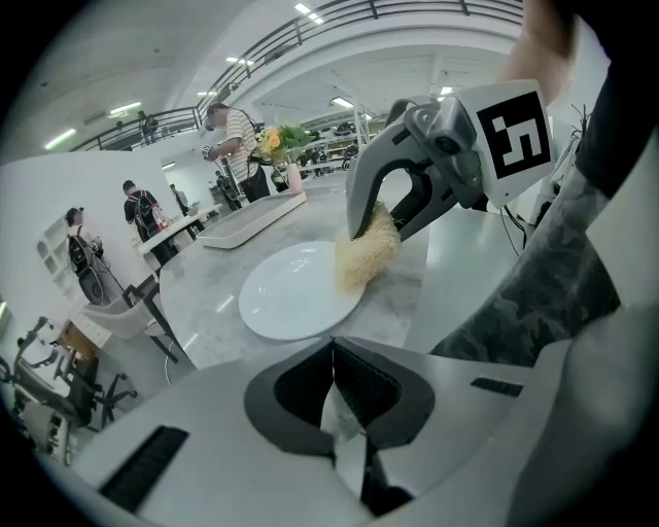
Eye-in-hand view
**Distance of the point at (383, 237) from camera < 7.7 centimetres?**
no

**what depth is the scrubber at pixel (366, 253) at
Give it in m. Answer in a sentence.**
Seen from the camera, the scrubber at pixel (366, 253) lies at a depth of 0.137 metres.

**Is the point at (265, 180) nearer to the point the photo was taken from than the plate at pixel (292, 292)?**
no

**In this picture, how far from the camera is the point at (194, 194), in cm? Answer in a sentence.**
The depth of the point at (194, 194) is 391.0 centimetres.

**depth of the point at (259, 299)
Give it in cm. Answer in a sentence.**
In this image, the depth of the point at (259, 299) is roughly 17.0 centimetres.

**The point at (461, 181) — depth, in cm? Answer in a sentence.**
In camera coordinates, the point at (461, 181) has a depth of 10.5 centimetres.

